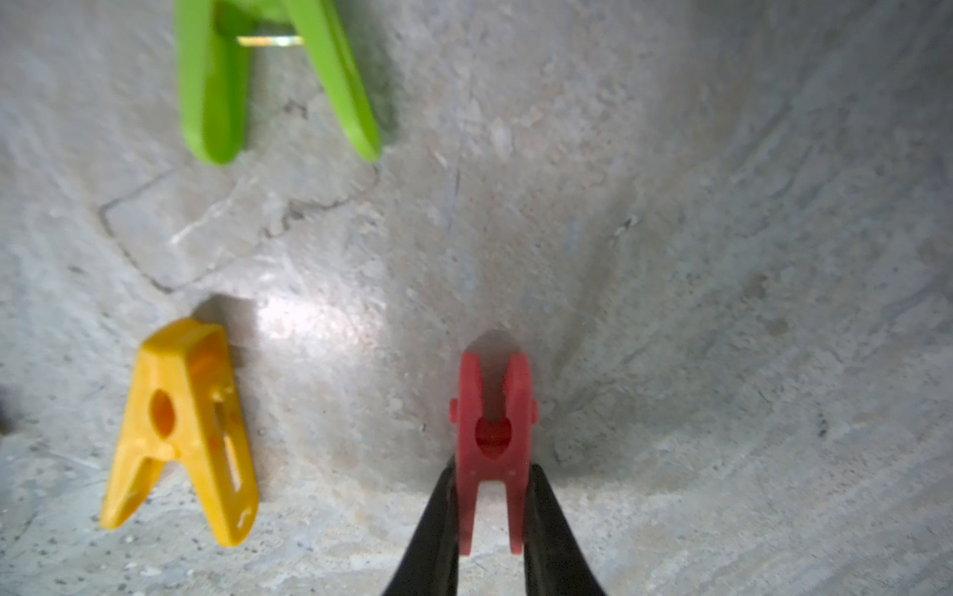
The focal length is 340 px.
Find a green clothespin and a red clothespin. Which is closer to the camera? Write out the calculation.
Green clothespin: pixel (213, 23), depth ~ 5.0 cm
Red clothespin: pixel (491, 443), depth ~ 8.1 cm
Depths: 5.0 < 8.1
Closer to the camera: green clothespin
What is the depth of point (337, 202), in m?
0.069
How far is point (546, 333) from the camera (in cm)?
8.3
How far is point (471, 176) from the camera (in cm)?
6.9
